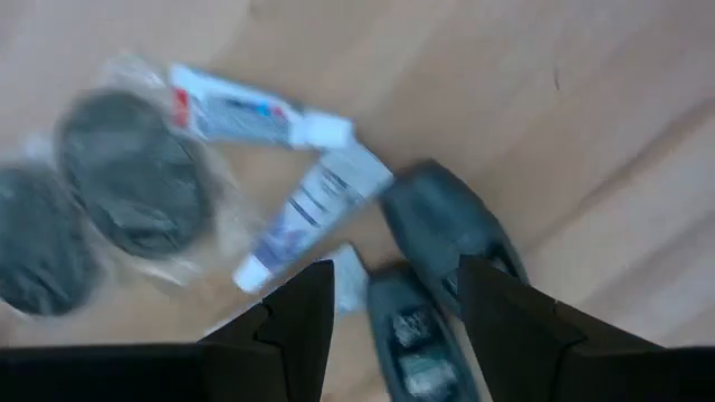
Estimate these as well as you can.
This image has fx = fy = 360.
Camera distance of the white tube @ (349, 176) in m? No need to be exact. 0.18 m
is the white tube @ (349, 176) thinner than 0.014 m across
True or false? False
